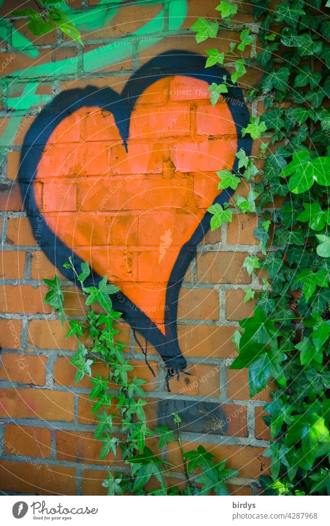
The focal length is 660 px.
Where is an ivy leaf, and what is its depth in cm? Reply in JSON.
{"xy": [259, 374], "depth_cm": 141.2}
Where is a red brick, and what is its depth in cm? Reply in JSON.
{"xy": [231, 456], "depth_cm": 157.4}
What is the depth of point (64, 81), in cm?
165.9
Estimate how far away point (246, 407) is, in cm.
156.9
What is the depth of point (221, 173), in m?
1.545
